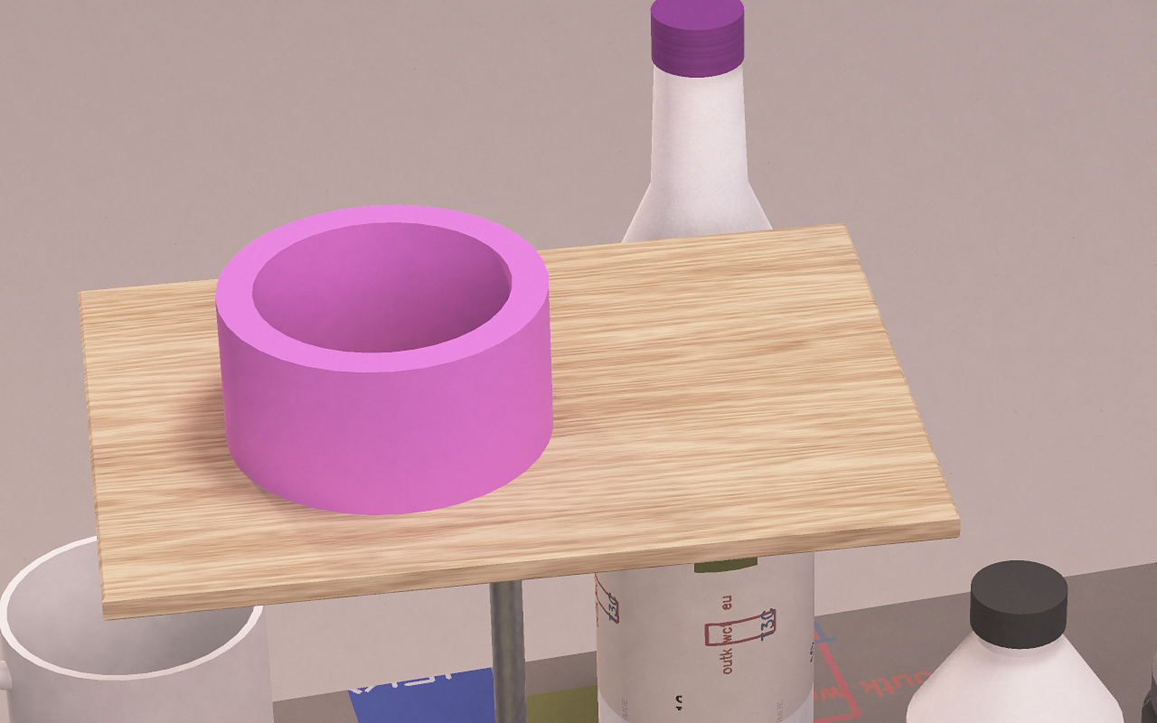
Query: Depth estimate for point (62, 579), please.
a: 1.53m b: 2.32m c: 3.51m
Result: a
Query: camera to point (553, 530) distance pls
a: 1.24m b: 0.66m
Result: a
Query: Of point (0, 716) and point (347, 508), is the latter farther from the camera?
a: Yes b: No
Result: b
